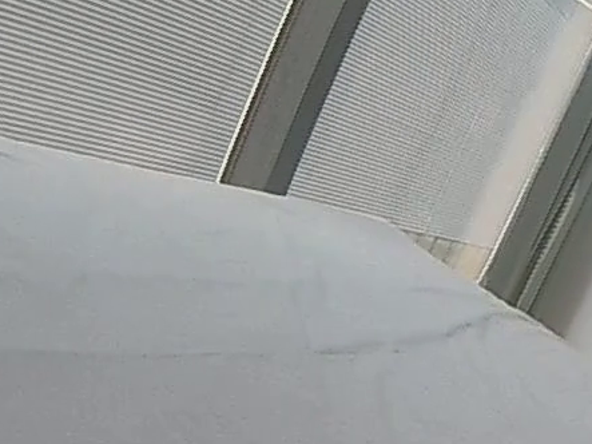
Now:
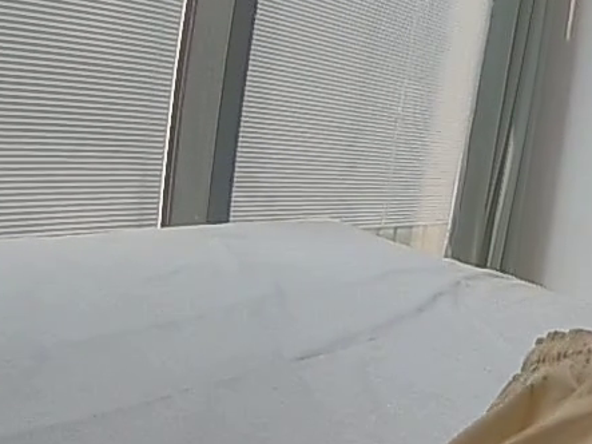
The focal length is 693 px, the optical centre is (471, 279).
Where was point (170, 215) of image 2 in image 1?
[232, 173]
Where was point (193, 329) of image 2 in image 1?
[228, 293]
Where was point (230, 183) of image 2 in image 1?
[297, 156]
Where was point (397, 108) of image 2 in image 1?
[473, 129]
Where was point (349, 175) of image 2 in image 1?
[409, 180]
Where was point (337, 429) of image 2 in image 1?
[343, 432]
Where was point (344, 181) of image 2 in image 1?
[402, 183]
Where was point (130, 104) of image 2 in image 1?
[221, 53]
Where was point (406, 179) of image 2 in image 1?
[462, 198]
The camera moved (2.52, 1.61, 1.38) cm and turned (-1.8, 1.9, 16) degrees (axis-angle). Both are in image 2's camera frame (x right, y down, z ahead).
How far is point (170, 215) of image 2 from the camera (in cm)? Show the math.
Same point in image 1: (232, 173)
Lens distortion: too large to triangulate
Estimated depth ~ 152.2 cm
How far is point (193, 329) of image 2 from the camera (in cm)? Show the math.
Same point in image 1: (228, 293)
Lens distortion: too large to triangulate
Estimated depth ~ 82.9 cm
